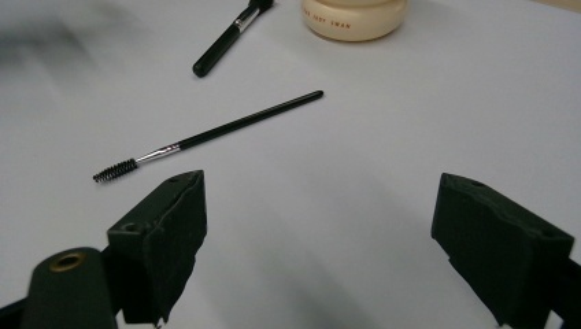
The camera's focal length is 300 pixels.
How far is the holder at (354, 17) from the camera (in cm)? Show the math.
Actual size ≈ 8.9 cm
Edge pixels: (304, 21), (402, 21)
Apparent size = 402 - 304 = 98 px
Depth = focal length * actual size / apparent size = 300 * 8.9 / 98 = 27.2 cm
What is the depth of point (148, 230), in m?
0.064
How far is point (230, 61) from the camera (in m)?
0.276
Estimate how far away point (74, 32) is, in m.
0.336
